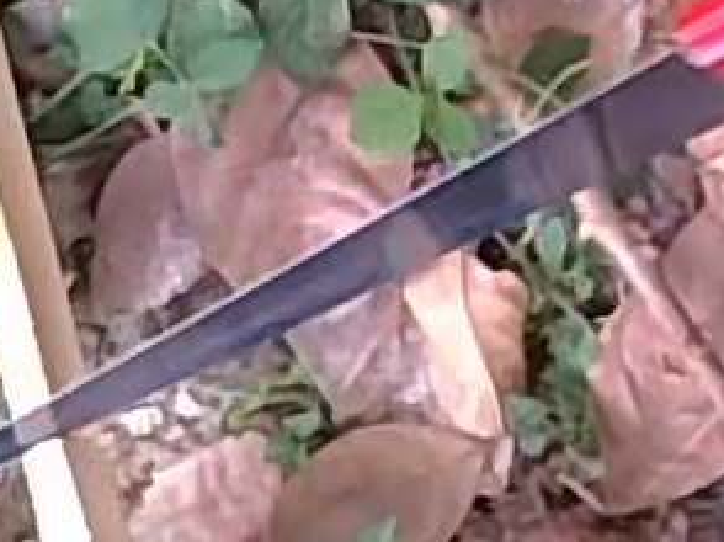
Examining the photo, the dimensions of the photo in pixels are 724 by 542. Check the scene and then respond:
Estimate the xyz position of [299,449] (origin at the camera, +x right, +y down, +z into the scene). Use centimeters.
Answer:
(-2.2, 6.4, 61.1)

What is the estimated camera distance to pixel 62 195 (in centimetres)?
64.3

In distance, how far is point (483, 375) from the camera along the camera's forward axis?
60.7 cm

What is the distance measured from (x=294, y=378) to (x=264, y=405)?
0.59 inches

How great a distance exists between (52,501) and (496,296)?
16.9 cm

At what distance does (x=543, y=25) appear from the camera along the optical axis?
0.622 meters

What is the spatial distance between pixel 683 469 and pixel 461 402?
0.277 feet

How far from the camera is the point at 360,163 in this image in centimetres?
62.5

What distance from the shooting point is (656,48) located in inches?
24.86

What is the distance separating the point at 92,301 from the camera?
64.9cm

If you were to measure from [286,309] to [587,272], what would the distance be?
0.467ft

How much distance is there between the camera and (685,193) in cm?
62.6

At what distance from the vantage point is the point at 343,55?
0.625m

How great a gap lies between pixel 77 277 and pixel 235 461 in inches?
3.68

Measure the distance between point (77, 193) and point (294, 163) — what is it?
83 millimetres

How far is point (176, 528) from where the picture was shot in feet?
2.052

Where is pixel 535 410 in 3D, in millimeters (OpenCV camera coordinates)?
(64, 51, 607)

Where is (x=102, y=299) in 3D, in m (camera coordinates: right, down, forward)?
(-0.099, 0.010, 0.649)
